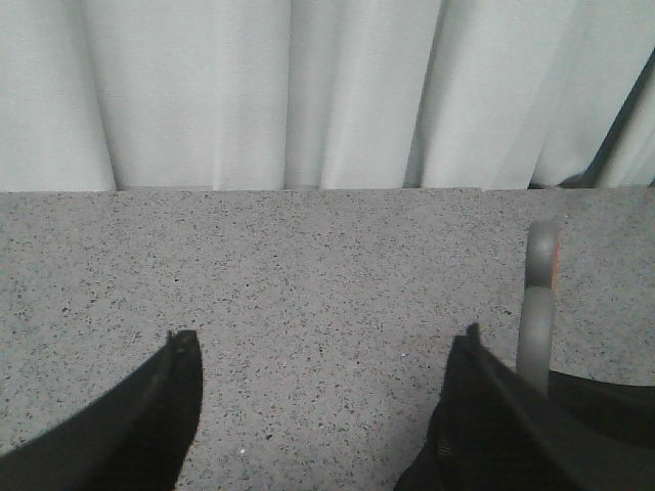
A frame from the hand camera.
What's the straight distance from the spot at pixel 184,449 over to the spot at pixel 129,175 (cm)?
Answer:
43.7
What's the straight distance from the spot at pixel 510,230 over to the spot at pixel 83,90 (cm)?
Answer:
41.5
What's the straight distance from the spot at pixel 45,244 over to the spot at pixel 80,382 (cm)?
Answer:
13.3
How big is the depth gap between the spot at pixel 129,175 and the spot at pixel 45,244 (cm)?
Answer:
8.3
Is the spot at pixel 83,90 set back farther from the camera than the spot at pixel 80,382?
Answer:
yes
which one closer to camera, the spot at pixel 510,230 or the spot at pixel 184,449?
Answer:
spot at pixel 184,449
